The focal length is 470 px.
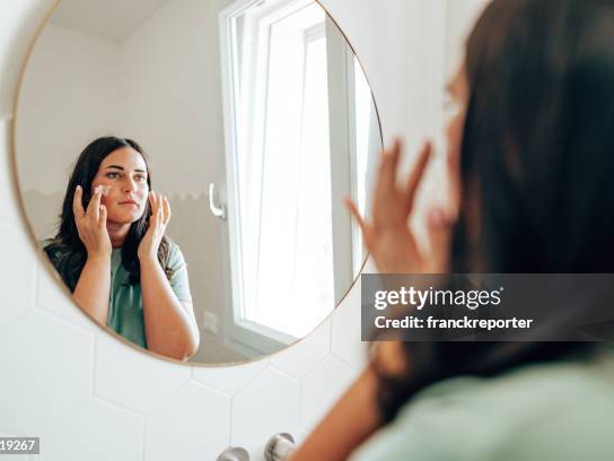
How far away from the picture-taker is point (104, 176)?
65cm

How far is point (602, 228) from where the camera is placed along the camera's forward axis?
0.66 m

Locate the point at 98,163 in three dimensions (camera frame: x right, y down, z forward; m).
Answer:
(-0.29, -0.09, 0.64)

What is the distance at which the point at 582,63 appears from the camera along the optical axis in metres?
0.63

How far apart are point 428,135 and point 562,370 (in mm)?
657

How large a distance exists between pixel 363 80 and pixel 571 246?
1.64ft

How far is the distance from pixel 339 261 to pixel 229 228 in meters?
0.25

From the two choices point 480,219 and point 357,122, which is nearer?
point 480,219

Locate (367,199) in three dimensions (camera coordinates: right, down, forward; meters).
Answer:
(0.12, -0.06, 0.95)

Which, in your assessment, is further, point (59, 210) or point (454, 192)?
point (454, 192)

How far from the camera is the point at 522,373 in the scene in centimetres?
68

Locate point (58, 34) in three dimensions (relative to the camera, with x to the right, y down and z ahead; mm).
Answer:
(-326, -256, 613)

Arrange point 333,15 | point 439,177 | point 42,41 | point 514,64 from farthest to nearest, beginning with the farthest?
point 439,177 → point 333,15 → point 514,64 → point 42,41

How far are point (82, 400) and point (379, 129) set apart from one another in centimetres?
72

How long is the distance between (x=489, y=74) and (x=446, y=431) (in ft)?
1.77

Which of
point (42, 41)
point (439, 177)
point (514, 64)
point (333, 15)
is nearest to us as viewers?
point (42, 41)

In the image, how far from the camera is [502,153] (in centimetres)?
72

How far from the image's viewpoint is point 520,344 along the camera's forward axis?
30.1 inches

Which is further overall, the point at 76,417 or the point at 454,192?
the point at 454,192

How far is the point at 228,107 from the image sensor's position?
770 millimetres

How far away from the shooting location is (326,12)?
2.93 feet

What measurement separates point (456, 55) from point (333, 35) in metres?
0.40

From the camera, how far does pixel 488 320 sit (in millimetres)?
981
